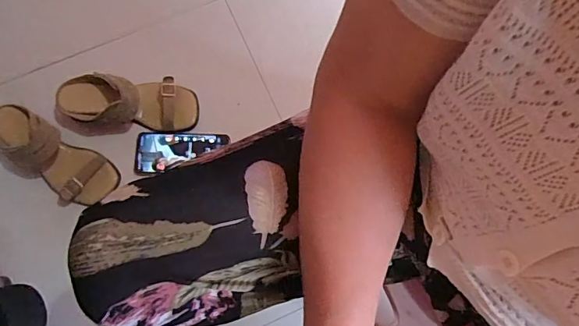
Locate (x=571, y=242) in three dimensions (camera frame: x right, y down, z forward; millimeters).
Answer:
(140, 40, 221)

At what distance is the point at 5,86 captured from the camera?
0.85 meters

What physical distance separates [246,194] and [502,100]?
18.7 centimetres

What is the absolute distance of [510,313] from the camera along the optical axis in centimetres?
30.4

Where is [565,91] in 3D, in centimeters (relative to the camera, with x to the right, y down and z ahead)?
(10.8, -2.8, 17.4)

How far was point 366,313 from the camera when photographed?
302 millimetres

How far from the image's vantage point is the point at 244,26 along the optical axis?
89.1 cm

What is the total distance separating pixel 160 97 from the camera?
803 mm

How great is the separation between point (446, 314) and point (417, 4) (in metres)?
0.28

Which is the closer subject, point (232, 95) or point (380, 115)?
point (380, 115)

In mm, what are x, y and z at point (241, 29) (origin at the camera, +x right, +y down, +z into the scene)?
(-96, -267, 889)

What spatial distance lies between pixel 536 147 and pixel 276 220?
0.615 ft

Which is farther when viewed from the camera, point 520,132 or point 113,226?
point 113,226

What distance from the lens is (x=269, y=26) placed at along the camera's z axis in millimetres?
895

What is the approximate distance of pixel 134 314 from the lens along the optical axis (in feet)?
1.01

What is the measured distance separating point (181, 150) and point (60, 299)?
1.024ft

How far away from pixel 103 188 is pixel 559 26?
76.4 centimetres

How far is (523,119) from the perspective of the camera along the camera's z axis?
195 mm

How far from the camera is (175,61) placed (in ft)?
2.82

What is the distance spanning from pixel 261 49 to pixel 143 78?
23.5 cm

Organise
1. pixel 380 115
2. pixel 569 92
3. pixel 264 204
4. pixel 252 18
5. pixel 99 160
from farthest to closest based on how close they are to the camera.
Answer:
pixel 252 18, pixel 99 160, pixel 264 204, pixel 380 115, pixel 569 92

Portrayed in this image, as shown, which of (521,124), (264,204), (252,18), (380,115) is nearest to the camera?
(521,124)

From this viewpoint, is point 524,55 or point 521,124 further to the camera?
point 521,124
